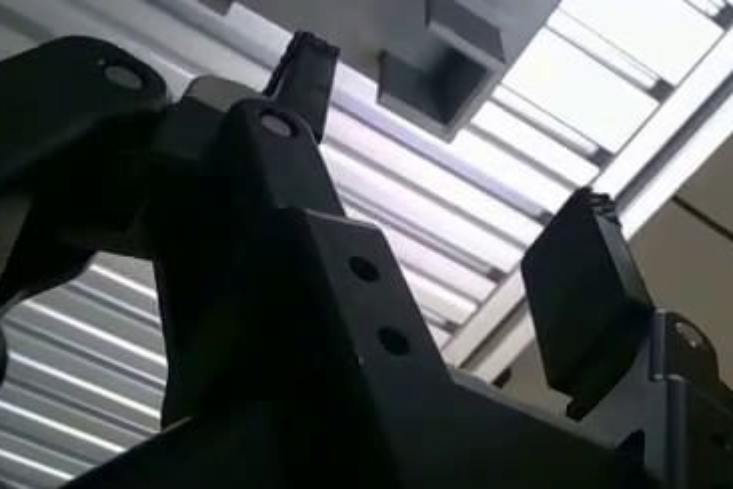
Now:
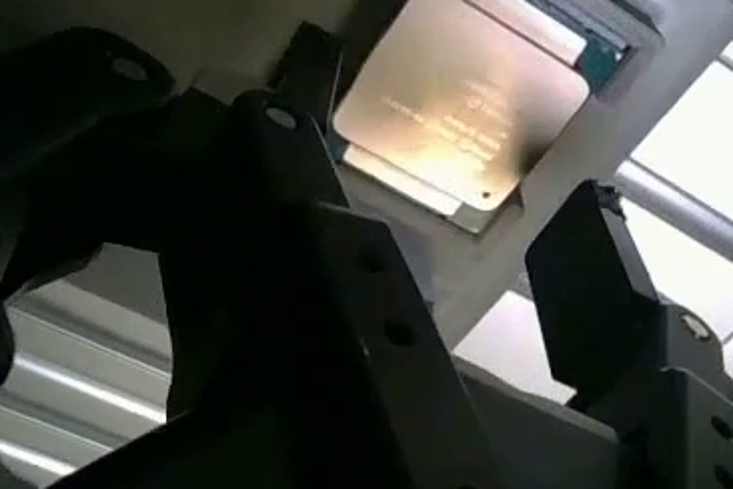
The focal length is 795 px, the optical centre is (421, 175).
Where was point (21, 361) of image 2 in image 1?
hidden
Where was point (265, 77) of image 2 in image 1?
out of view
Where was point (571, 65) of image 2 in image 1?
out of view
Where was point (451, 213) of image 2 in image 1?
out of view
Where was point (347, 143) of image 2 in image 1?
out of view
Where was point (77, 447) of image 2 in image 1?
hidden
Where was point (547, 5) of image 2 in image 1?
out of view
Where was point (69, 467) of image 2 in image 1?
hidden
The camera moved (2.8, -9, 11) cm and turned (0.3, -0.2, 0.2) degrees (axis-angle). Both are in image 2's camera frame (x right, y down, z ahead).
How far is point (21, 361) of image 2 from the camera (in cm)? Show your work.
Same point in image 1: hidden, so can't triangulate
Depth by eye ≈ 22.2 cm
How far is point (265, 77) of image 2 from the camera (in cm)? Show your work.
Same point in image 1: out of view, so can't triangulate
Depth by eye ≈ 17.1 cm
